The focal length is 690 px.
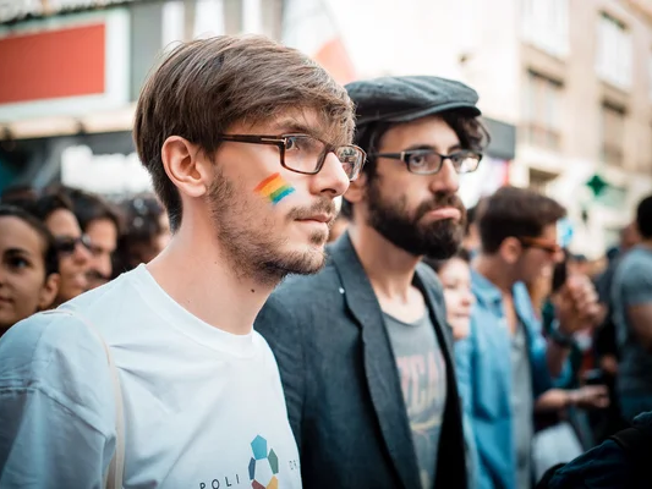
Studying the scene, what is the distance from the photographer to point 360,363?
213 cm

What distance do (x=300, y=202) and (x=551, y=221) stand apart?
2.60m

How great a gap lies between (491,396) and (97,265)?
2.23 metres

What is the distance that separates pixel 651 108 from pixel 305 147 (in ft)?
42.1

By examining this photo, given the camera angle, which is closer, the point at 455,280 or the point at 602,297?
the point at 455,280

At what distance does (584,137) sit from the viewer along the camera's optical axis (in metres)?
13.0

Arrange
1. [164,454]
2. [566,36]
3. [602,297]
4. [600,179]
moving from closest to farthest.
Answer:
[164,454]
[602,297]
[600,179]
[566,36]

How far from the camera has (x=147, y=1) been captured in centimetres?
1142

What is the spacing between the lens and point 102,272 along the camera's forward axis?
3.86 meters

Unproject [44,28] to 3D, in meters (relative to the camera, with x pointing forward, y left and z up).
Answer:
(12.39, 5.05, 3.88)

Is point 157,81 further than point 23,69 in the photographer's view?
No

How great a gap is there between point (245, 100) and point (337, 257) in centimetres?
95

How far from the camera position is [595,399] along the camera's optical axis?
3.76 meters

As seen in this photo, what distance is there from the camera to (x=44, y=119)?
1224 cm

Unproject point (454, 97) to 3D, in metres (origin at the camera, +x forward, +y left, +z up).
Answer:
(2.28, -0.43, 0.49)

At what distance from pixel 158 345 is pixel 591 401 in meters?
3.01

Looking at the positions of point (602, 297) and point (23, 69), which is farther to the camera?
point (23, 69)

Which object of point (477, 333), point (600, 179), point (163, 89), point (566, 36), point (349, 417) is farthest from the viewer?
point (566, 36)

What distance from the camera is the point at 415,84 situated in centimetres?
230

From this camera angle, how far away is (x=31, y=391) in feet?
3.90

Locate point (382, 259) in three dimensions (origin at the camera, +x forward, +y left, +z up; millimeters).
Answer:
(2391, -196, -53)

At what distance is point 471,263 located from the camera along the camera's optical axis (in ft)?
13.5

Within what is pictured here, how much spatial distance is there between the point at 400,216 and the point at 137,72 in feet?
33.8
